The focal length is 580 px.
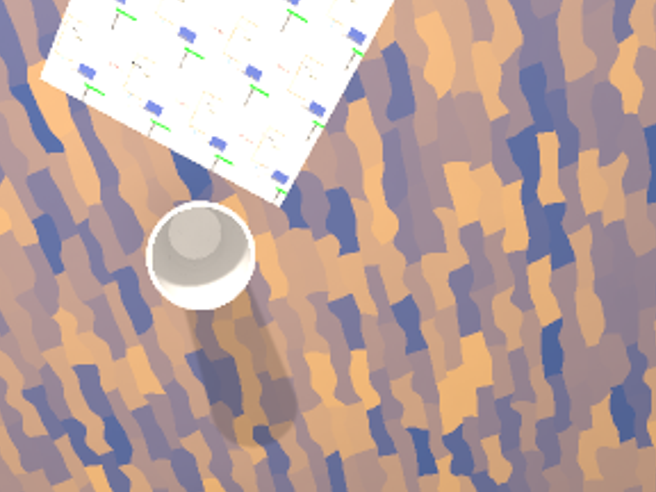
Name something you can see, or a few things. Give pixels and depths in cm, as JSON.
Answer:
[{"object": "cup", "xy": [201, 256], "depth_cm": 47.7}]

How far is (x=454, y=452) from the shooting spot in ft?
1.884

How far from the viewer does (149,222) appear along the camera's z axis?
465mm

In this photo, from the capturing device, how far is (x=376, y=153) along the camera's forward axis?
1.656 feet

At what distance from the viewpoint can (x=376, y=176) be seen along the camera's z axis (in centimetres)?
50.8

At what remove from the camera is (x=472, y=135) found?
52.2 centimetres
